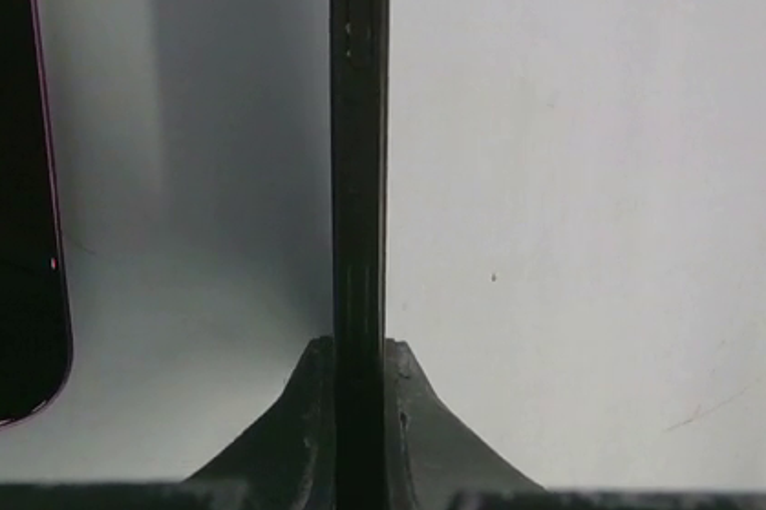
The distance separating the phone @ 357,88 from the fingertips is 6.7 centimetres.
